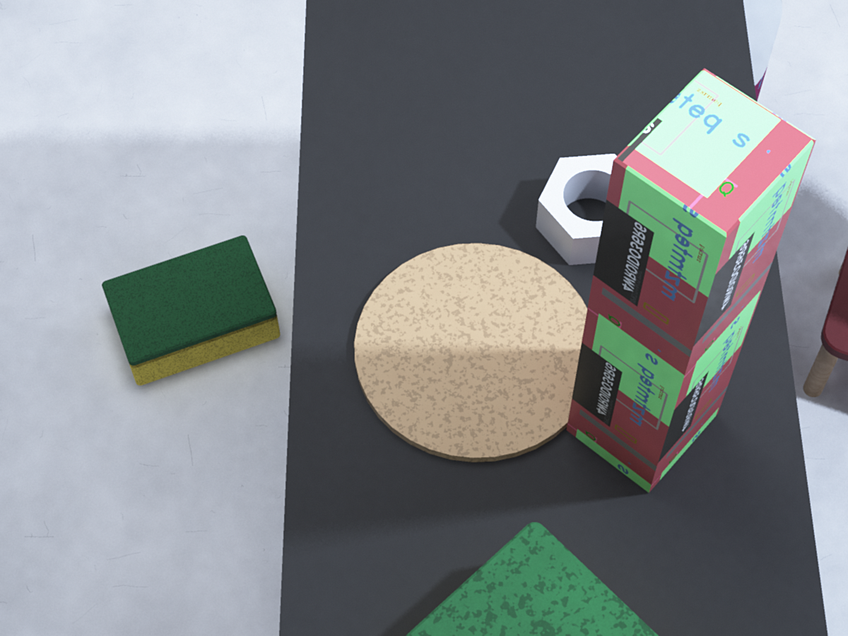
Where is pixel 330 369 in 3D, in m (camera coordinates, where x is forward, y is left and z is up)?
(0.614, 0.036, -0.020)

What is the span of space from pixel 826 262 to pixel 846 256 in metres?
0.075

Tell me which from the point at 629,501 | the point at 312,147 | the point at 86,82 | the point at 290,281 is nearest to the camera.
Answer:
the point at 629,501

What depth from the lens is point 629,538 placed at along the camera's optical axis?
57.9cm

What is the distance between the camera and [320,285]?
0.632 metres

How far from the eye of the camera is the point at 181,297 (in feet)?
2.980

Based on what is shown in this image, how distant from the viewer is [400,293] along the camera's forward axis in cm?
62.6

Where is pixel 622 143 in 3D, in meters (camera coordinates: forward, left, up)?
(0.666, -0.084, 0.073)

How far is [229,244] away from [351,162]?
0.278 metres

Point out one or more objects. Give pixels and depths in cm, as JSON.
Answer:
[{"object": "sponge", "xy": [191, 309], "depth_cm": 90.5}]

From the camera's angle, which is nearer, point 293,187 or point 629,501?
point 629,501

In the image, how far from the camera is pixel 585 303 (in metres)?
0.628

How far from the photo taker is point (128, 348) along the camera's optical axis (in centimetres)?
89.2

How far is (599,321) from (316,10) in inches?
9.93

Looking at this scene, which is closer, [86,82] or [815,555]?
[815,555]

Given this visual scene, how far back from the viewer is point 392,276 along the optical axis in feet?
2.065

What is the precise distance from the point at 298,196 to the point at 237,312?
260 millimetres

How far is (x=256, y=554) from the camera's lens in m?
0.865
